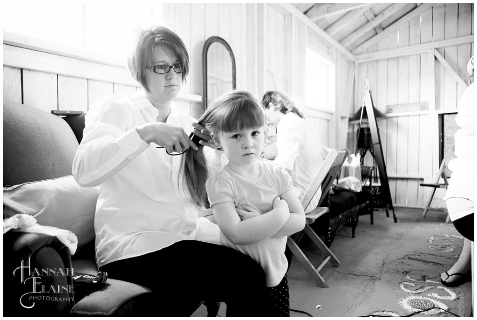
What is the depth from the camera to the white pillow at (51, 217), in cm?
95.5
